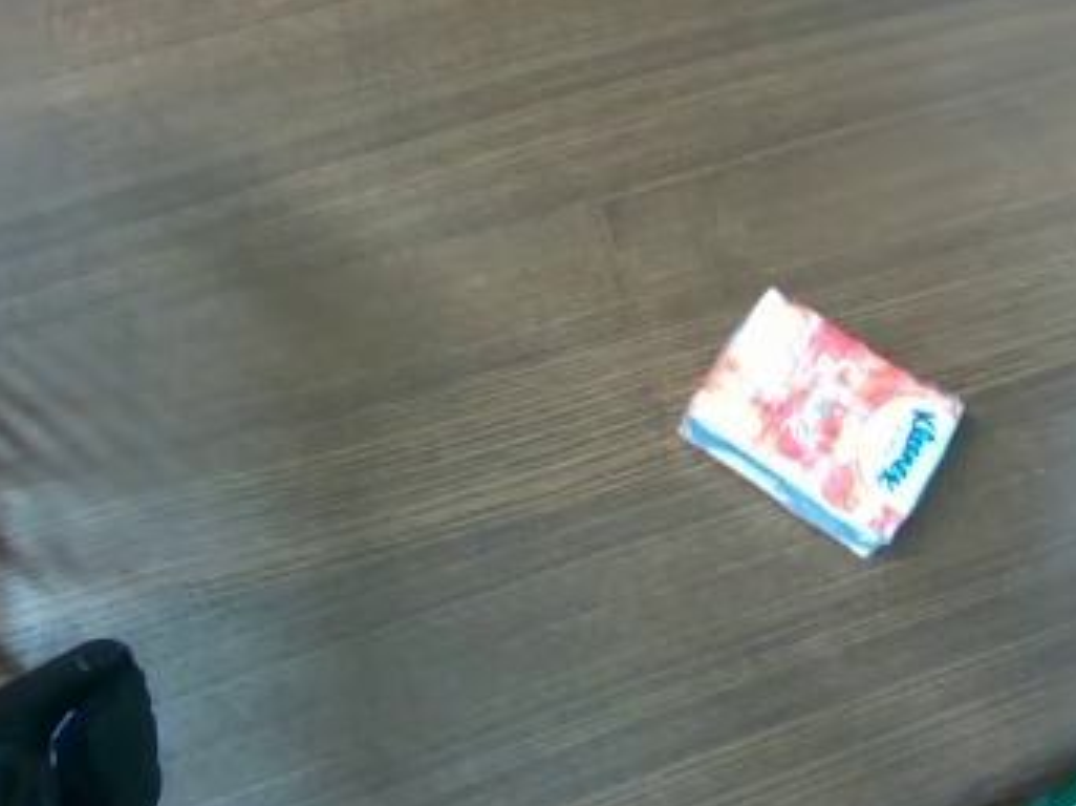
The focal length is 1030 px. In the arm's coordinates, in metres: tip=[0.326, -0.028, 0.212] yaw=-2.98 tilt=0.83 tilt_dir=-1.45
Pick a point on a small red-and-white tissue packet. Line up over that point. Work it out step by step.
Small red-and-white tissue packet: pixel (813, 414)
Where the gripper would land: (604, 719)
Gap right in the image ≈ 0.062 m
Gap up in the image ≈ 0.088 m
Image right, in the arm's axes = (cos(yaw), sin(yaw)) = (cos(-2.98), sin(-2.98)) = (-0.987, -0.161)
Image up, in the arm's axes = (-sin(yaw), cos(yaw)) = (0.161, -0.987)
Move = gap right × image right + gap up × image up = 0.062 × (-0.987, -0.161) + 0.088 × (0.161, -0.987) = (-0.047, -0.097) m
Goal = tip + move = (0.326, -0.028) + (-0.047, -0.097) = (0.279, -0.125) m
Distance to move = √((-0.047)² + (-0.097)²) = 0.108 m
Lined up already (within 0.02 m)? 0.108 ≥ 0.02, so no
